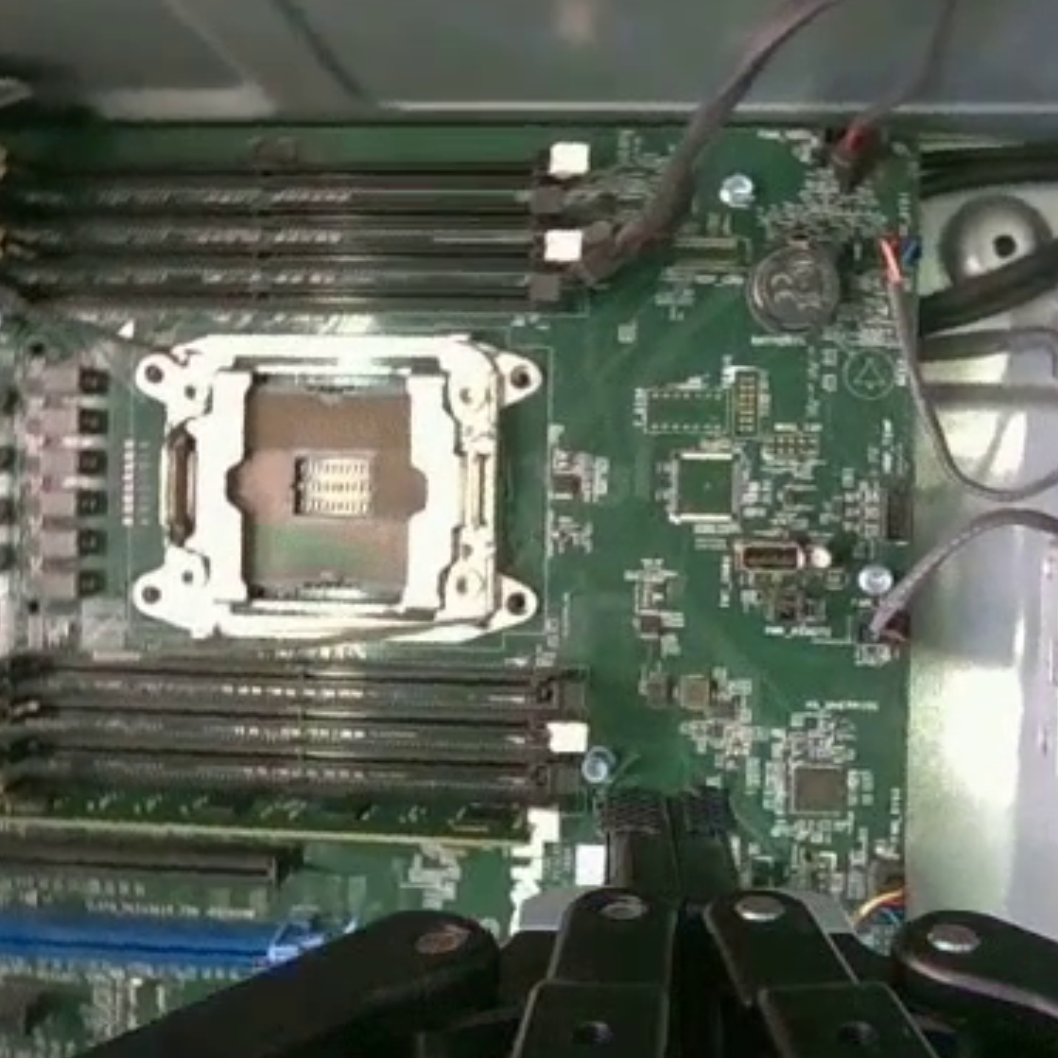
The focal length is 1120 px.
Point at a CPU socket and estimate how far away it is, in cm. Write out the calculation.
Position in the image: (327, 463)
Opposite edges: (164, 486), (496, 490)
Size in the image = sqrt((496 - 164)^2 + (490 - 486)^2) = 332 px
Actual size: about 8.3 cm
Depth = focal length * actual size / size in the image = 1120 * 8.3 / 332 = 28.0 cm
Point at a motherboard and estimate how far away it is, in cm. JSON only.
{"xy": [228, 563], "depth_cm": 27.7}
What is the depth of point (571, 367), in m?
0.277
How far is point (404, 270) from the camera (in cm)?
27.8
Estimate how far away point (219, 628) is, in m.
0.281
